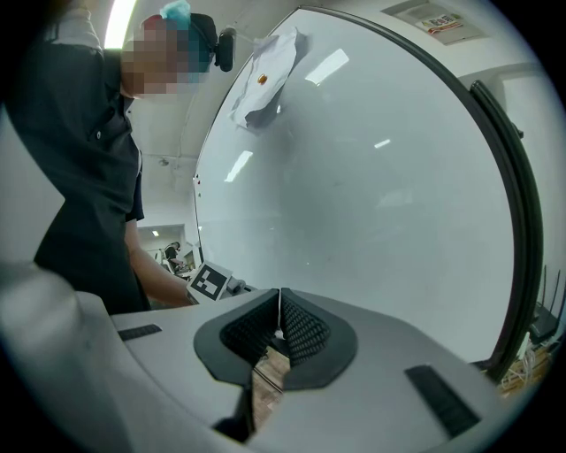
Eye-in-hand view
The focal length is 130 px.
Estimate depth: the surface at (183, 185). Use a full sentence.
Measured from the camera, the surface at (183, 185) is 116.9 inches away.
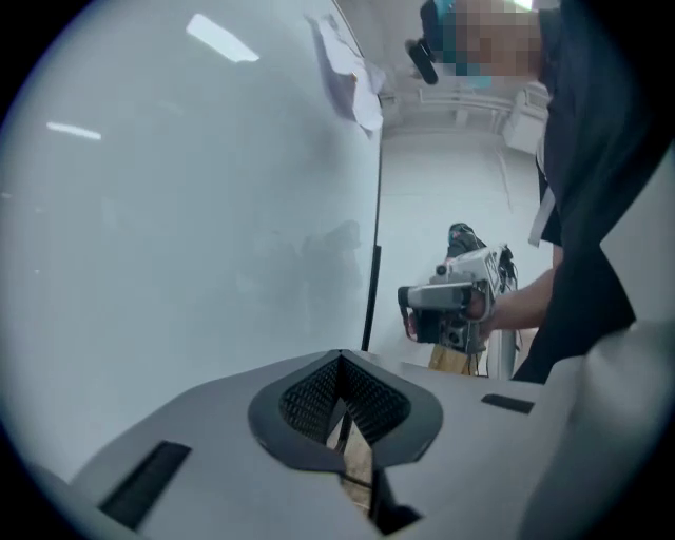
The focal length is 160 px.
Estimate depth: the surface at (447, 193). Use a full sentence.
Measured from the camera, the surface at (447, 193) is 60.0 inches away.
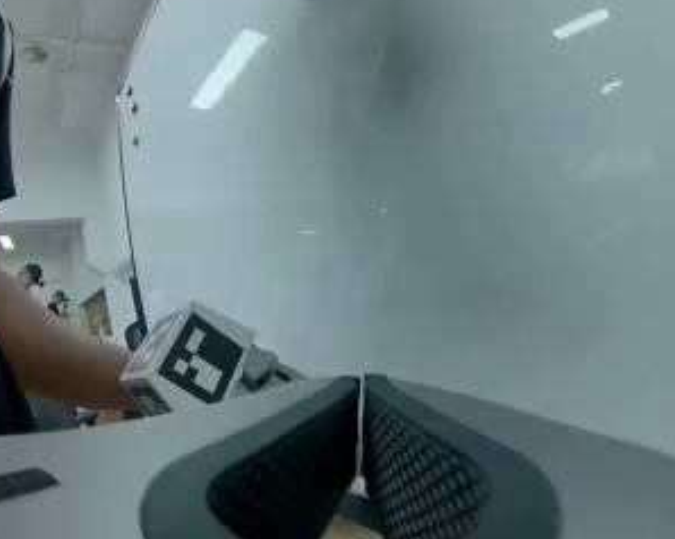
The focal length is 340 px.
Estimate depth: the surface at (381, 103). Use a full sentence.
Measured from the camera, the surface at (381, 103) is 9.3 inches away.
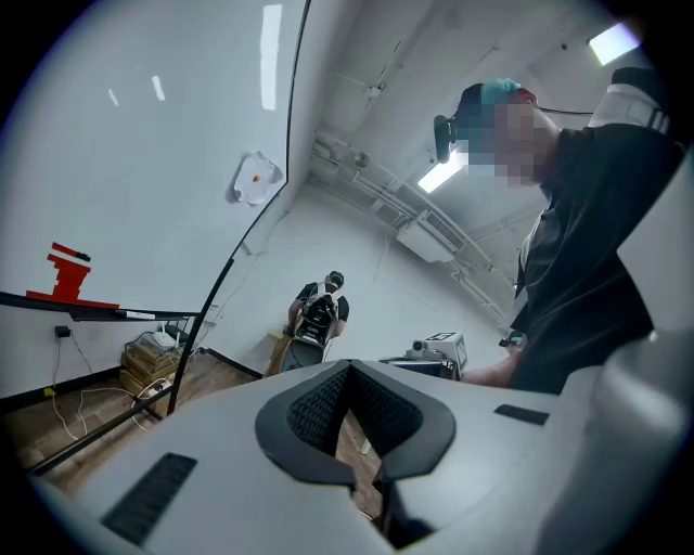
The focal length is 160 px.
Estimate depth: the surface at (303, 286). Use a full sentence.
Measured from the camera, the surface at (303, 286) is 87.4 inches away.
